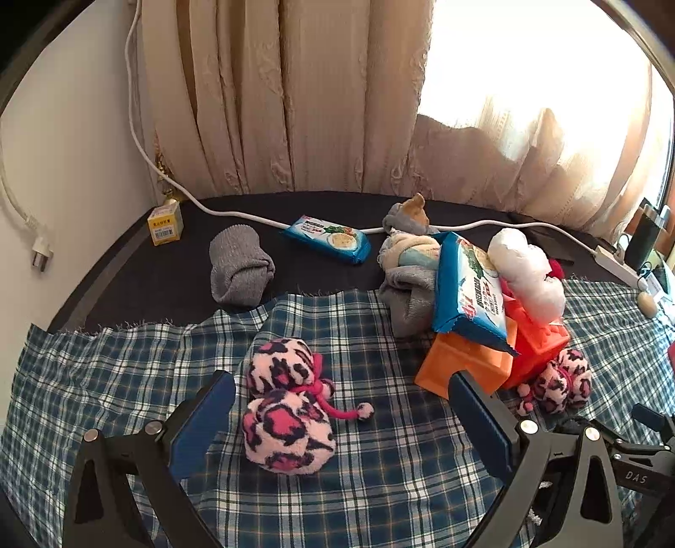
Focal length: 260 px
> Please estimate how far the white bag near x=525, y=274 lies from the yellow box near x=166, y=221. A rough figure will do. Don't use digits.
forty-two centimetres
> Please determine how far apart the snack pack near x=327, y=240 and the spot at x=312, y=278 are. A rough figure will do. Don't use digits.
five centimetres
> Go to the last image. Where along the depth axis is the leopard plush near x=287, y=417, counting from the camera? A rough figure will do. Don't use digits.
twelve centimetres
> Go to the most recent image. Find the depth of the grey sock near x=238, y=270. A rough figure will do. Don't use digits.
twenty centimetres
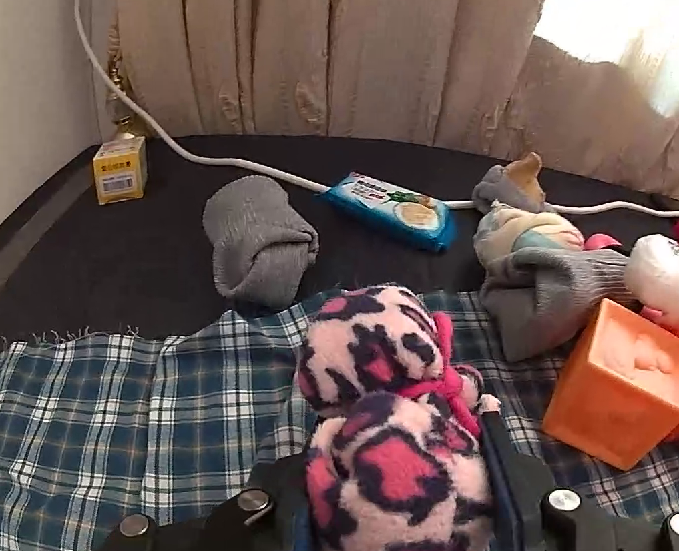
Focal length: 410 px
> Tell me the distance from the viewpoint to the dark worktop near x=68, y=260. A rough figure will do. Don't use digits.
twenty-seven centimetres
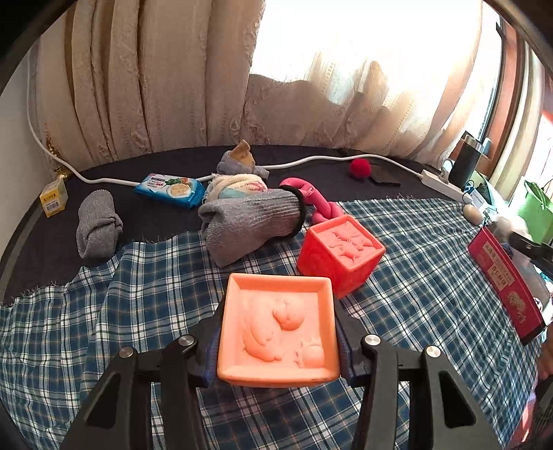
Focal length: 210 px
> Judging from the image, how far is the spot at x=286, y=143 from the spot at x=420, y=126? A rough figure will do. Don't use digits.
thirty-seven centimetres
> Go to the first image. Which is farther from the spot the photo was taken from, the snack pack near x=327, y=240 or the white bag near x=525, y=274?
the snack pack
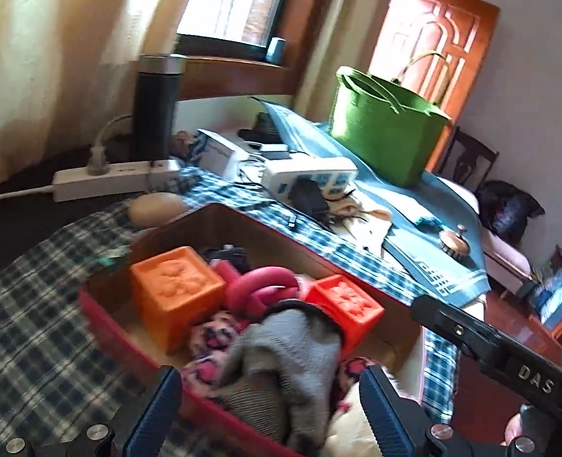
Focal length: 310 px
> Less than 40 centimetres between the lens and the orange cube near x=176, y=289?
yep
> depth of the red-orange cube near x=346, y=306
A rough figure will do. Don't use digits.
twenty-four centimetres
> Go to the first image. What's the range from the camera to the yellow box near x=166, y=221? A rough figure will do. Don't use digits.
thirty centimetres
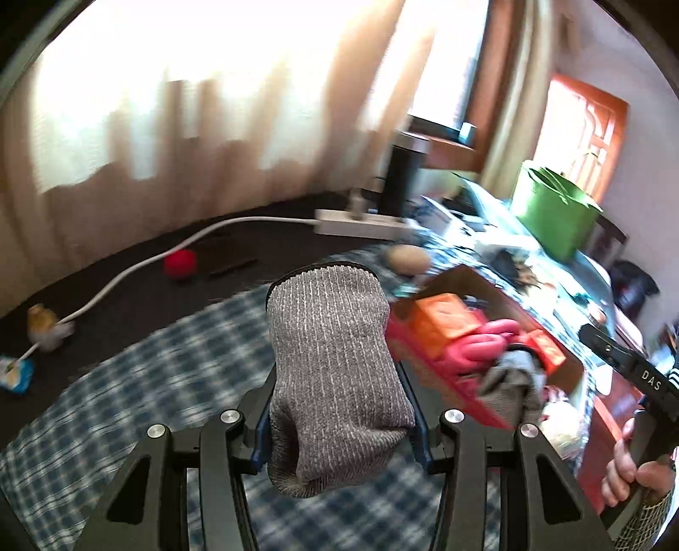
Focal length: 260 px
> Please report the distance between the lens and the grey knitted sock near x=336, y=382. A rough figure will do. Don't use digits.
eight centimetres
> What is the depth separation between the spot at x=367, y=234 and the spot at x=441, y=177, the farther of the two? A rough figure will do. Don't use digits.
forty-three centimetres
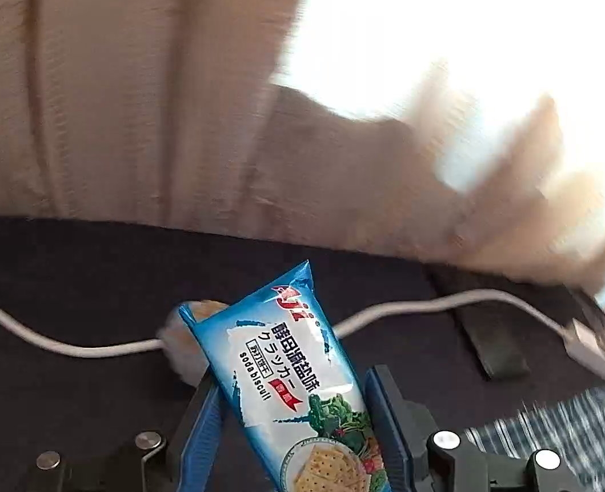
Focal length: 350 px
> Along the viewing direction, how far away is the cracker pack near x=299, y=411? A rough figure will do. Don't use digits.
ten centimetres
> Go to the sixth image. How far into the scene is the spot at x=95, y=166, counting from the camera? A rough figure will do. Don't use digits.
twenty-seven centimetres
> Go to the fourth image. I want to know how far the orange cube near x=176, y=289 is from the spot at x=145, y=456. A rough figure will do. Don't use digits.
fifteen centimetres
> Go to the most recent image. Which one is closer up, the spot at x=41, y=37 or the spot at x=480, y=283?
the spot at x=41, y=37
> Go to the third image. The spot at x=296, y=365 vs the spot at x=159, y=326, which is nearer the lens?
the spot at x=296, y=365
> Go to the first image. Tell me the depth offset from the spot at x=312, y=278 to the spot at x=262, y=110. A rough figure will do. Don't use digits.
five centimetres
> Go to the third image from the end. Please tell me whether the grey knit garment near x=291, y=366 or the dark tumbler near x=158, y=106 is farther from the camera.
the dark tumbler
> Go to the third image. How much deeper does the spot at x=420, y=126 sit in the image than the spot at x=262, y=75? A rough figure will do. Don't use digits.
nine centimetres
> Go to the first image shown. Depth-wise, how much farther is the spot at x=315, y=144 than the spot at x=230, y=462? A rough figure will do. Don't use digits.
twenty-four centimetres
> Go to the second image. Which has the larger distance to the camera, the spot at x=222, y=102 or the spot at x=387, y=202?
the spot at x=222, y=102
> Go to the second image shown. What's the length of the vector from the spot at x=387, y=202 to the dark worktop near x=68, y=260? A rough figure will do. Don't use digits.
twenty-five centimetres
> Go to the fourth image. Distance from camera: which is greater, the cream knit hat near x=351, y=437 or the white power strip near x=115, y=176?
the white power strip
